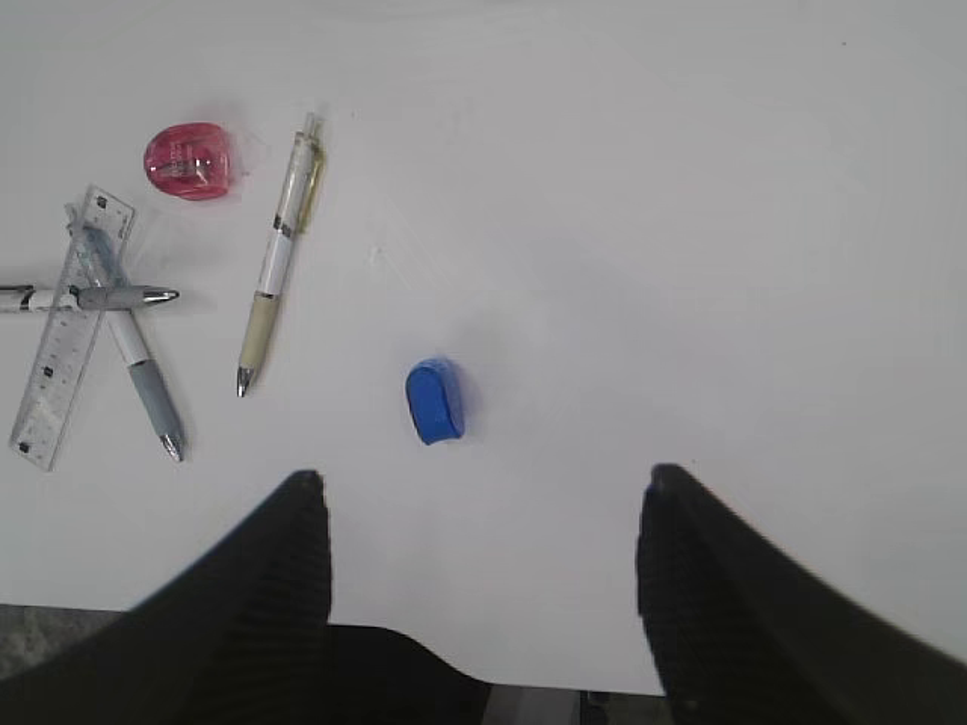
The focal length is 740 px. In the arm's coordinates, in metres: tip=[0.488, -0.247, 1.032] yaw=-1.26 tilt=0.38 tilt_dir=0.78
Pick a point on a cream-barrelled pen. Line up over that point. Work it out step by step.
Cream-barrelled pen: pixel (290, 222)
Spot straight below the gripper: (559, 338)
Offset right in the picture ≈ -0.136 m
Offset up in the picture ≈ 0.058 m
Picture right, in the arm's axes = (cos(yaw), sin(yaw)) = (cos(-1.26), sin(-1.26)) = (0.306, -0.952)
Picture up, in the arm's axes = (-sin(yaw), cos(yaw)) = (0.952, 0.306)
Move = offset right × picture right + offset up × picture up = -0.136 × (0.306, -0.952) + 0.058 × (0.952, 0.306) = (0.014, 0.147) m
Target = tip + move = (0.488, -0.247) + (0.014, 0.147) = (0.502, -0.100) m
Length of the move = √(0.014² + 0.147²) = 0.148 m
Lined up to begin with (within 0.02 m)? 0.148 ≥ 0.02, so no
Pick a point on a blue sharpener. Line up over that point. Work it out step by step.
Blue sharpener: pixel (434, 407)
Spot straight below the gripper: (559, 338)
Offset right in the picture ≈ -0.055 m
Offset up in the picture ≈ -0.028 m
Picture right, in the arm's axes = (cos(yaw), sin(yaw)) = (cos(-1.26), sin(-1.26)) = (0.306, -0.952)
Picture up, in the arm's axes = (-sin(yaw), cos(yaw)) = (0.952, 0.306)
Move = offset right × picture right + offset up × picture up = -0.055 × (0.306, -0.952) + (-0.028) × (0.952, 0.306) = (-0.043, 0.044) m
Target = tip + move = (0.488, -0.247) + (-0.043, 0.044) = (0.445, -0.203) m
Length of the move = √((-0.043)² + 0.044²) = 0.062 m
Lined up to begin with (within 0.02 m)? 0.062 ≥ 0.02, so no
